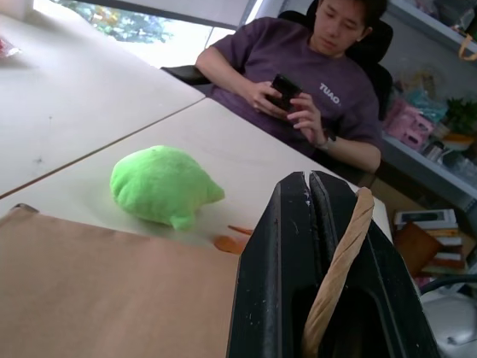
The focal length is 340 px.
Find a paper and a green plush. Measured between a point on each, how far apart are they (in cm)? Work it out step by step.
Paper: pixel (94, 296), depth ≈ 21.7 cm
Green plush: pixel (158, 183), depth ≈ 29.2 cm
Gap in the image plane ≈ 7.1 cm
Depth gap = 29.2 − 21.7 = 7.5 cm
Total distance = √(gap in the image plane² + depth gap²) = √(7.1² + 7.5²) = 10.3 cm
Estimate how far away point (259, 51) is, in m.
1.074
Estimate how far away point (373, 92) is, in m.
1.107
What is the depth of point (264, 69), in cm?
105.3
